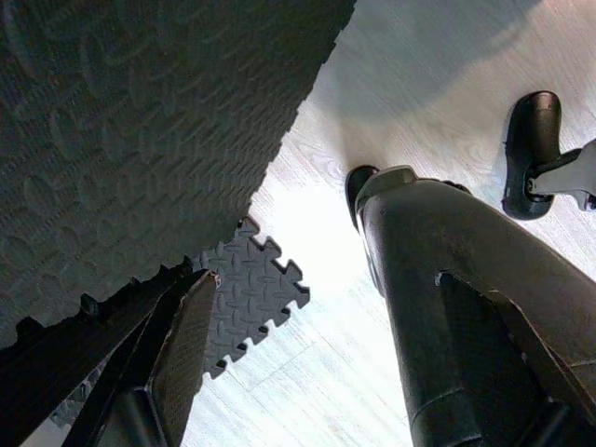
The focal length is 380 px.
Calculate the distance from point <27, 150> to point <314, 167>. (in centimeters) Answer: 48 centimeters.
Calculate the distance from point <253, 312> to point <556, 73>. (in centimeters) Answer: 60 centimeters.
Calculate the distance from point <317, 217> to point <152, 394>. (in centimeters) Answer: 57 centimeters.
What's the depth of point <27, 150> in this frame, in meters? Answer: 0.15 meters.
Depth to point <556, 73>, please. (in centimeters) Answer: 55 centimeters.
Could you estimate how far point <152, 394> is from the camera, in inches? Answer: 3 inches.
